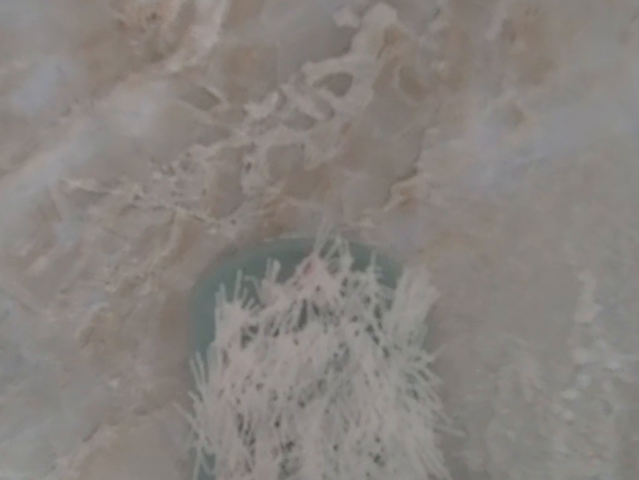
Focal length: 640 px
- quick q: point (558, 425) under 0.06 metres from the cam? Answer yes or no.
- No.
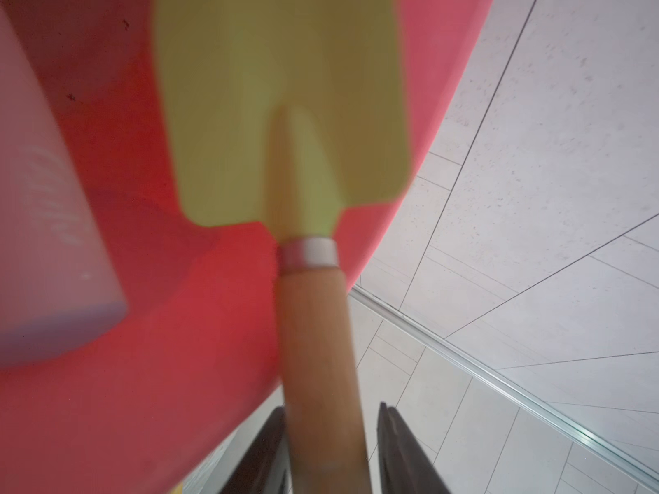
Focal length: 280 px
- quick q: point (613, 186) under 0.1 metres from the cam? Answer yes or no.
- No.
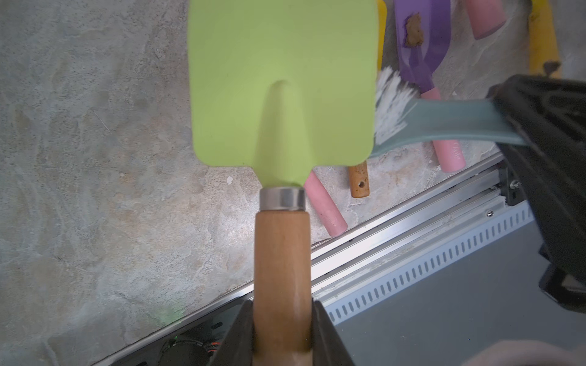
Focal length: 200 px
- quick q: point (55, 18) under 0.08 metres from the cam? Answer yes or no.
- No.
